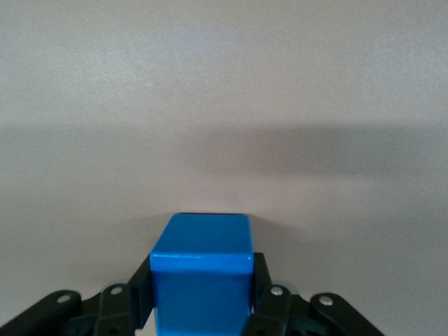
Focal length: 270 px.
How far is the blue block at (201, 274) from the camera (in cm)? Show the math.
Real size: about 4.8 cm
Edges: (152, 274), (252, 274)
Size in pixels = 252 - 152 = 100 px
Distance from the camera = focal length * real size / size in pixels = 270 * 4.8 / 100 = 13.0 cm
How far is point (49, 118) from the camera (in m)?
0.17
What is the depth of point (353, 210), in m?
0.17
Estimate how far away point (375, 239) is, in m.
0.17
